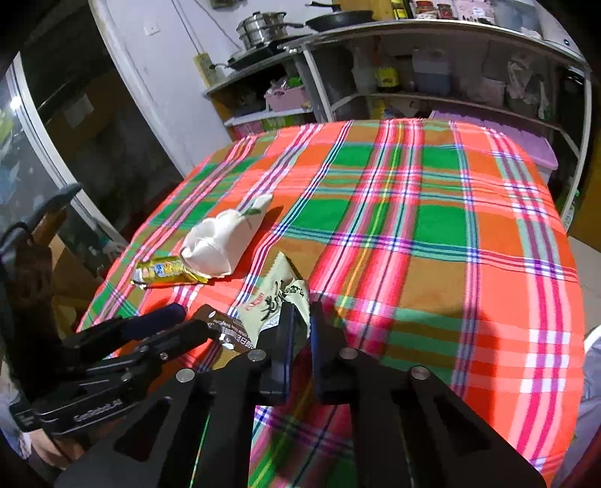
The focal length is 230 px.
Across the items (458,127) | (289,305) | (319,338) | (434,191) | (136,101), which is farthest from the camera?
(136,101)

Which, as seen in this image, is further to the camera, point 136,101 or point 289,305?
point 136,101

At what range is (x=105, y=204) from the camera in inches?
67.20

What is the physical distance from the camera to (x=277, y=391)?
64 mm

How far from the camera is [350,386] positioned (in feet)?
0.217

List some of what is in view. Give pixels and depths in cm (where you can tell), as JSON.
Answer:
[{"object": "white cup", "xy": [222, 240], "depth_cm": 15.9}, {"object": "green packet", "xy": [276, 297]}, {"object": "brown sachet", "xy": [222, 325], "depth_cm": 16.0}, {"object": "window", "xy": [34, 158]}]

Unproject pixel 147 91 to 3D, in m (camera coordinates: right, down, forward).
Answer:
(-0.824, -0.873, 0.818)

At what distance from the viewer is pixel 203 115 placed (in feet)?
3.626

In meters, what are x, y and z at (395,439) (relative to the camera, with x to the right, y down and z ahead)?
(0.024, 0.046, 0.039)

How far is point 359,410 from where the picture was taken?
51 millimetres

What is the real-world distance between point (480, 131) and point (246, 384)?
1.216 ft

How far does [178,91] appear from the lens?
3.036 feet

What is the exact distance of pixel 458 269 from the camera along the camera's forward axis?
129 millimetres

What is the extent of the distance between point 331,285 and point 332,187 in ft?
0.389

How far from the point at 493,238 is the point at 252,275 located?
0.196 meters

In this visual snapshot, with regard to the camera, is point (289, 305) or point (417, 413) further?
point (289, 305)

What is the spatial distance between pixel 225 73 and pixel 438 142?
4.503 ft

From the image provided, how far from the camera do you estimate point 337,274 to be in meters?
0.162
